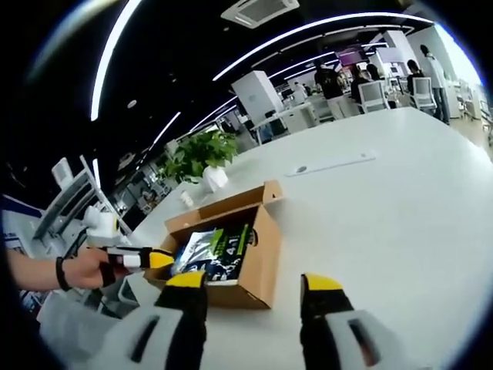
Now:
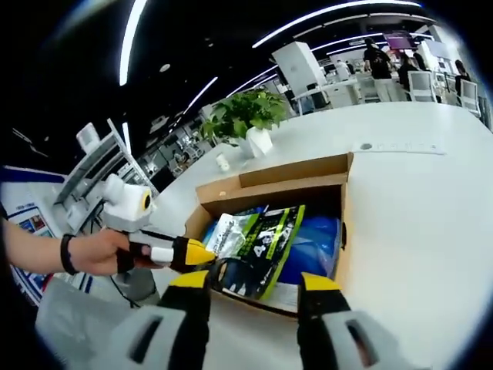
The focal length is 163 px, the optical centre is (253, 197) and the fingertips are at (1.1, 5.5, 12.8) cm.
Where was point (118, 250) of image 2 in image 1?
[100, 264]
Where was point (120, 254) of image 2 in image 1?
[103, 268]
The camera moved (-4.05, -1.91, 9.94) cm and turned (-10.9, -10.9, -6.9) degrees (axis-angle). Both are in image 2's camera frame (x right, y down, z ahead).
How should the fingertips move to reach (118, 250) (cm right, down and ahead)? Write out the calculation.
In image 1: (100, 264)
Lens distortion: too large to triangulate
Depth by eye ≈ 16.3 cm
Right of the camera ≈ -19.3 cm
Down from the camera ≈ 7.6 cm
From the fingertips = (right, down, depth) - fingertips = (-19.3, 7.6, 16.3) - (1.1, 5.5, 12.8) = (-20.4, 2.1, 3.5) cm
Between the fingers? no
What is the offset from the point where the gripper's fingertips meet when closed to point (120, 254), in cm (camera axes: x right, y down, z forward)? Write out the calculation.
In image 1: (103, 268)
Lens distortion: too large to triangulate
Depth by eye ≈ 16.7 cm
Right of the camera ≈ -19.4 cm
Down from the camera ≈ 8.3 cm
From the fingertips = (right, down, depth) - fingertips = (-19.4, 8.3, 16.7) - (1.1, 5.5, 12.8) = (-20.5, 2.8, 3.9) cm
Between the fingers? no
